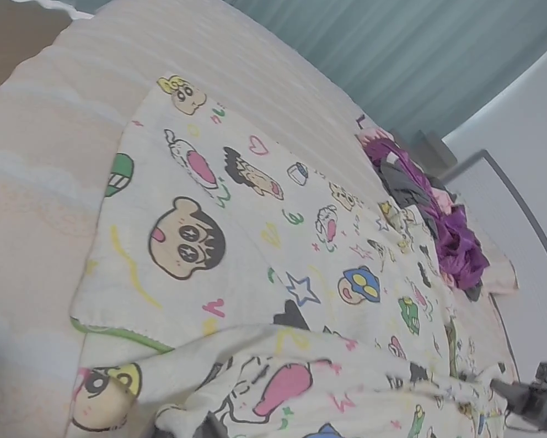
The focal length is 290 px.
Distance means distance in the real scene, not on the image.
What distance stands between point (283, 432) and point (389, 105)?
6.924ft

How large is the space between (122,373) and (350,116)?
0.983 meters

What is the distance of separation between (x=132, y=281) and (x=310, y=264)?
0.464 feet

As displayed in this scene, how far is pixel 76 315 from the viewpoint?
80 millimetres

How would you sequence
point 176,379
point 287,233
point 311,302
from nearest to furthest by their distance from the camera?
point 176,379 → point 311,302 → point 287,233

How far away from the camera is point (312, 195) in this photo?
29.0cm

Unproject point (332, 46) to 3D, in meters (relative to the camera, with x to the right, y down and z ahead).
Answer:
(0.364, -0.936, 1.518)

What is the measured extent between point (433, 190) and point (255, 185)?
0.708 m

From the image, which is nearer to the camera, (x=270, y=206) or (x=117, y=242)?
(x=117, y=242)

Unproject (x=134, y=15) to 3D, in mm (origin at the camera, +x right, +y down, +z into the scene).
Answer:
(-172, -300, 335)

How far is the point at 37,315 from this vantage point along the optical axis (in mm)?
72

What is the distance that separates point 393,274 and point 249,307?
26.9 cm

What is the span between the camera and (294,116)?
0.444 metres

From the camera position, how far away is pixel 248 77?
1.402ft

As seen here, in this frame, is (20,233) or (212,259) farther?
(212,259)

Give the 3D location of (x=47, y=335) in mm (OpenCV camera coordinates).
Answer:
(-74, 39, 70)

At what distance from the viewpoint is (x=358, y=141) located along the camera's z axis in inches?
28.59

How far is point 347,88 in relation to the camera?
1.731m

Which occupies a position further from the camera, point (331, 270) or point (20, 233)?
point (331, 270)

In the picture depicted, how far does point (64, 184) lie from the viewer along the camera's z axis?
0.111m

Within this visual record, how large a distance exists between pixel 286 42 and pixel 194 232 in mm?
1628

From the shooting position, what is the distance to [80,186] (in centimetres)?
11.7

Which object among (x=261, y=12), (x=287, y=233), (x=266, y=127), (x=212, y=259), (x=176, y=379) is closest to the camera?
(x=176, y=379)
